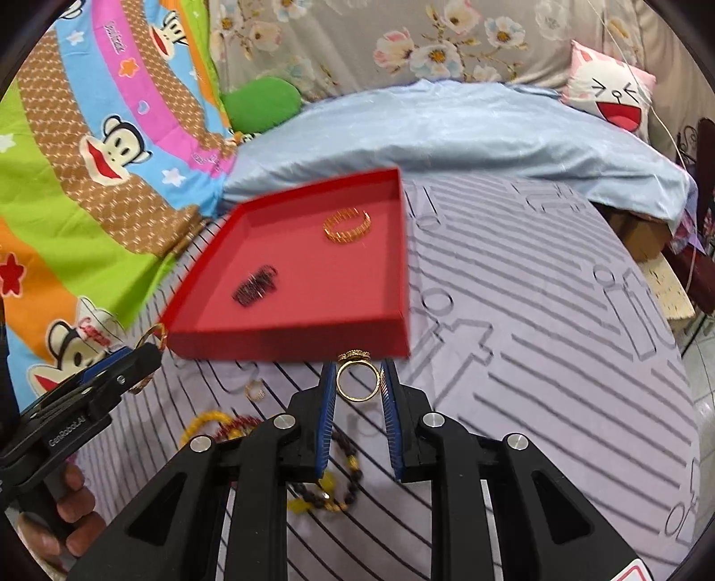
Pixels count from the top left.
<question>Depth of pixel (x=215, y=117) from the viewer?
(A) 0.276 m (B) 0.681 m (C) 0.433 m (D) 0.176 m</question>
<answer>(B) 0.681 m</answer>
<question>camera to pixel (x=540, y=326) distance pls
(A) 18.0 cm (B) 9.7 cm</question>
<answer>(A) 18.0 cm</answer>
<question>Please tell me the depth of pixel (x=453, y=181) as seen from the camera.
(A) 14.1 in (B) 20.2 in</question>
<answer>(A) 14.1 in</answer>
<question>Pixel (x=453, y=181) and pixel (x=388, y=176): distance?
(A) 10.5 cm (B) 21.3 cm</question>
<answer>(A) 10.5 cm</answer>
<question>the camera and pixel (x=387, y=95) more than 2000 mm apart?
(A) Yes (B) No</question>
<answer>(B) No</answer>
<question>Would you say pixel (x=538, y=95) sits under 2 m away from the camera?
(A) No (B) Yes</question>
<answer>(B) Yes</answer>
